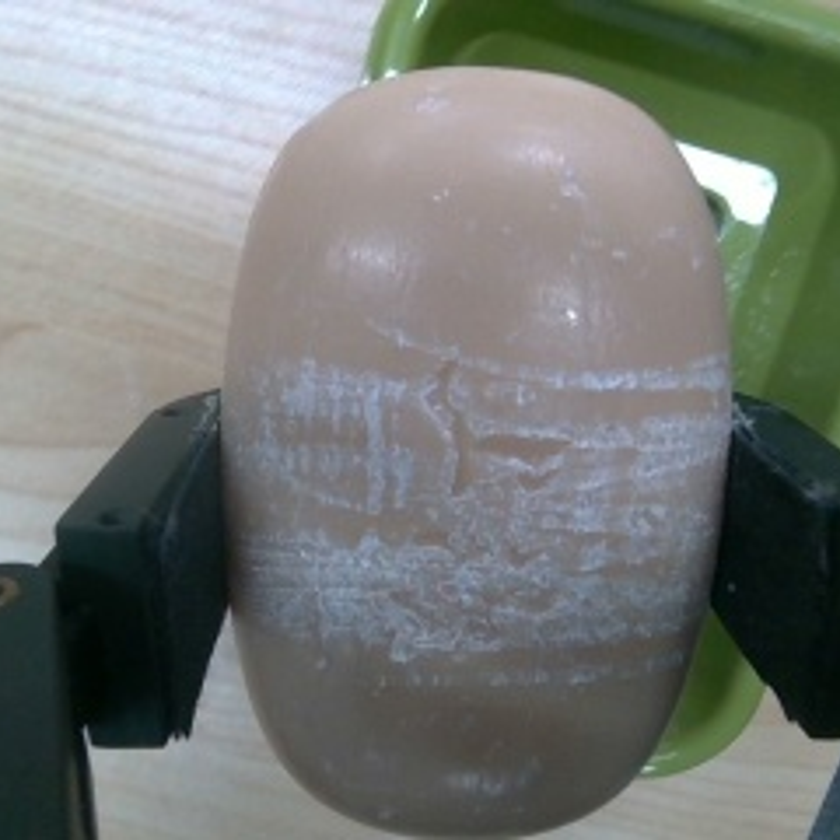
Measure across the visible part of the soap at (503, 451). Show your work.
Actual span ~ 5.0 cm
Edges: (225, 451), (726, 451)
Apparent span = 726 - 225 = 501 px
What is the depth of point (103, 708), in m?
0.070
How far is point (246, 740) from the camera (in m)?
0.172
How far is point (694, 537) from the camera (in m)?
0.075
